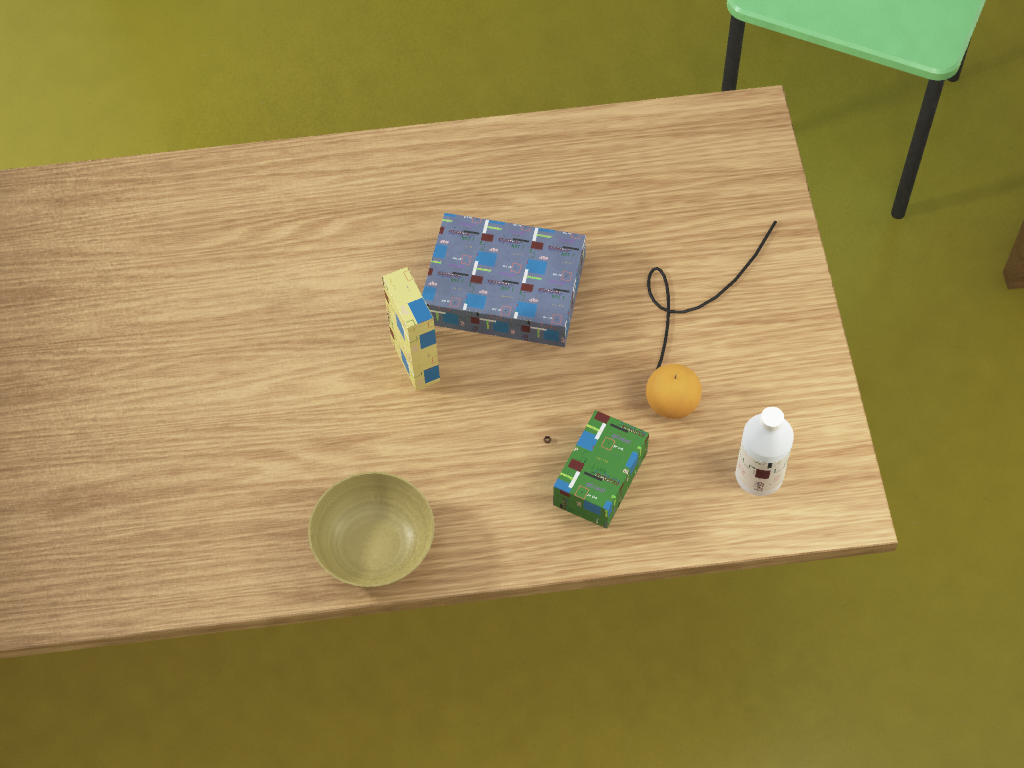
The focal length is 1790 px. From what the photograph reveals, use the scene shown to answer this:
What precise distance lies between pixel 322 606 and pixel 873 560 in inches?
47.36

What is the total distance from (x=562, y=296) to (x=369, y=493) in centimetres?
40.7

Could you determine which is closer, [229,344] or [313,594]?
[313,594]

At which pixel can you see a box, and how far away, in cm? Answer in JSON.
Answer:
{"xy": [411, 328], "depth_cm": 245.0}

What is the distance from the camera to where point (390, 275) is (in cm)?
248.8

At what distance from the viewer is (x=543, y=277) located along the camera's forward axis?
2.620m

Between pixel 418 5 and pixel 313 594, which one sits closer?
pixel 313 594

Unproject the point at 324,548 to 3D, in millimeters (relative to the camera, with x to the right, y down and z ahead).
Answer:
(-256, 225, 2447)

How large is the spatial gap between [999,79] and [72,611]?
7.546 feet

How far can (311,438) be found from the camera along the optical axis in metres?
2.560

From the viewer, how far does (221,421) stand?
257.7 cm

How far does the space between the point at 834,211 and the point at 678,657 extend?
1.013 metres

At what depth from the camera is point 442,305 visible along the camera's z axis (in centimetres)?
259.9

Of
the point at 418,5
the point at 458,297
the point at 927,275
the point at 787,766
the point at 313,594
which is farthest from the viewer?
the point at 418,5

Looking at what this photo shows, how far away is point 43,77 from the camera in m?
3.810

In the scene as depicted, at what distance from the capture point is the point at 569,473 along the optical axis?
245.7cm

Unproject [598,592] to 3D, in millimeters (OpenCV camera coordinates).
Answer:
(155, 373, 3199)

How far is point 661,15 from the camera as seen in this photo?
386.4 cm
